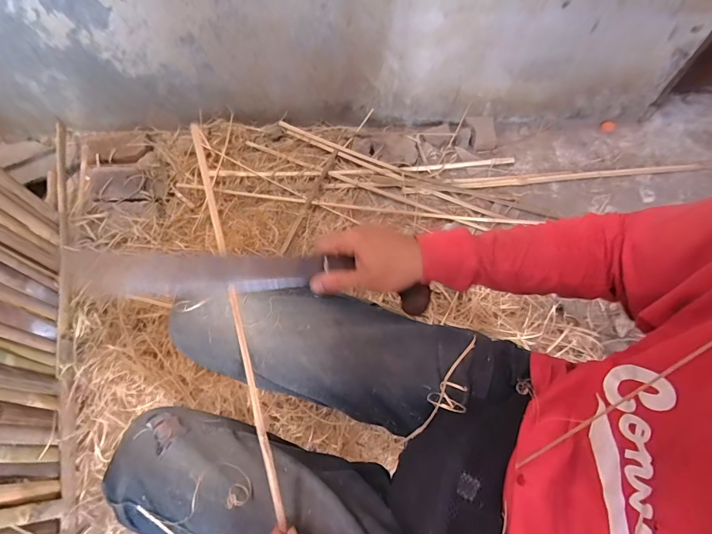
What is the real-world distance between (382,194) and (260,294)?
673 millimetres

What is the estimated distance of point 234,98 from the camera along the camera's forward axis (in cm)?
108.5

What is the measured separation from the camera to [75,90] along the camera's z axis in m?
1.066

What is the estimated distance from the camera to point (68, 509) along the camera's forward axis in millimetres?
675

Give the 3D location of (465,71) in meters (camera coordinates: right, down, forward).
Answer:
(0.295, -0.529, 1.020)

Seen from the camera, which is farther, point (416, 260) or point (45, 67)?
point (45, 67)

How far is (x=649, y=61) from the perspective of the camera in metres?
1.008

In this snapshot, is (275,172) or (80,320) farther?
(275,172)

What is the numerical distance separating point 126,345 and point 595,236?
0.862 meters

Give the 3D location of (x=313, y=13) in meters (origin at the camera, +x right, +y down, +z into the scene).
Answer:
(-0.099, -0.595, 0.886)

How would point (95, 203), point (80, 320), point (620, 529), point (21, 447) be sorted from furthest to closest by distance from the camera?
point (95, 203)
point (80, 320)
point (21, 447)
point (620, 529)

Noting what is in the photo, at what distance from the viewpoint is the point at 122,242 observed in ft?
3.014

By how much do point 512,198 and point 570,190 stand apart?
0.574ft

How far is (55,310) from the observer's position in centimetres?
81.3

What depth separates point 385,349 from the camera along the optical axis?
1.391ft

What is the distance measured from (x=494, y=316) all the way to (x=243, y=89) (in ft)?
2.953

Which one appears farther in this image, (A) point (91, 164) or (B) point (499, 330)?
(A) point (91, 164)

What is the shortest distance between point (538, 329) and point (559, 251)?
47.9 cm

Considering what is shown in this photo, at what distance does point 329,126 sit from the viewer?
116.4 centimetres

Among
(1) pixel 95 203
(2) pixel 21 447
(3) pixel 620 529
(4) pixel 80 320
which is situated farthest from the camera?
(1) pixel 95 203

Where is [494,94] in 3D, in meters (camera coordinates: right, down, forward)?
(0.397, -0.495, 1.082)

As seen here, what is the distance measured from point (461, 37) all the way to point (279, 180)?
0.584 m

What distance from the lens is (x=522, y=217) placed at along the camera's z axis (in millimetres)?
1016
